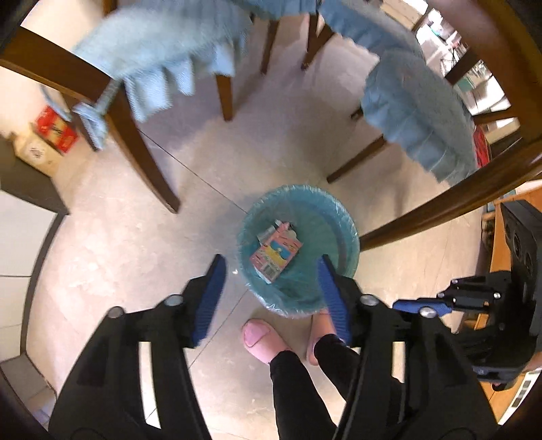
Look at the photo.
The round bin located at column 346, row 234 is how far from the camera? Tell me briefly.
Looks like 428 millimetres.

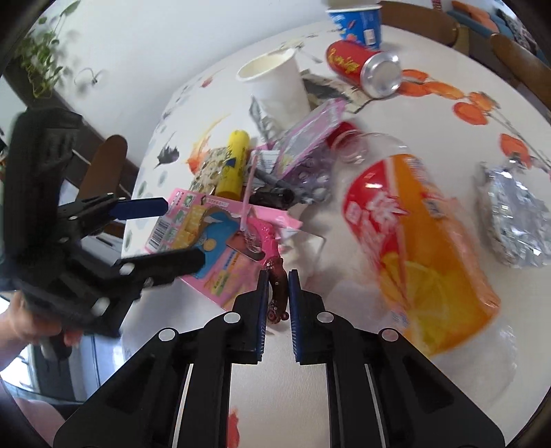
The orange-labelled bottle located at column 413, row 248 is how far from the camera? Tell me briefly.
Looks like 81 millimetres.

